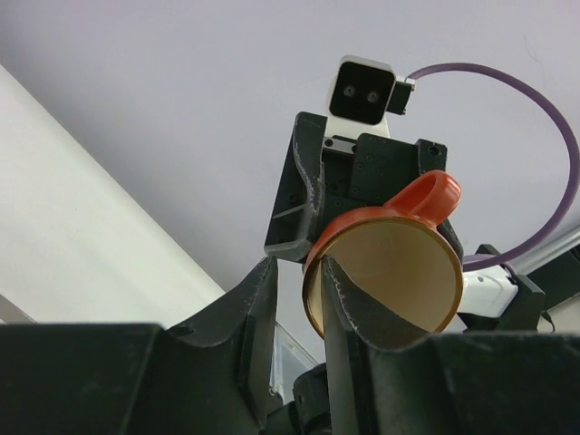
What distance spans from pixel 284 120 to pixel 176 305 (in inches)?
14.71

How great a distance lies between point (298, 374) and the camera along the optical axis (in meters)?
0.784

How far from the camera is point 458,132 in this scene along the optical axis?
2.239 ft

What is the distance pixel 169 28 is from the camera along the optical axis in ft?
1.942

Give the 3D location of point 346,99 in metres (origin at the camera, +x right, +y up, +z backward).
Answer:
(0.039, 0.090, -0.267)

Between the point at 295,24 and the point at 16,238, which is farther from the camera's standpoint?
the point at 295,24

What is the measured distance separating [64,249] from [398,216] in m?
0.435

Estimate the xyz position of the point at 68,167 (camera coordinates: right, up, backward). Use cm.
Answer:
(-34.2, 7.7, -53.0)

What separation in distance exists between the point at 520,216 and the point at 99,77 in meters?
0.876

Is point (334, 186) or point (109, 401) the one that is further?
point (334, 186)

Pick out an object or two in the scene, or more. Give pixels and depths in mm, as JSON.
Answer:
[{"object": "cup", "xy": [390, 272], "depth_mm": 142}]

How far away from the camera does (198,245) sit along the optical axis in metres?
0.738

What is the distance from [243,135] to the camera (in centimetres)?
66.3

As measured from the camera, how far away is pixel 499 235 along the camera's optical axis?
77.1cm

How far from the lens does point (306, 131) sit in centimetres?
23.3

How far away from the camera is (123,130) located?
646mm

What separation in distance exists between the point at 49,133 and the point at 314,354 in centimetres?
71.4

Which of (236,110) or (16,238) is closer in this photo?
(16,238)
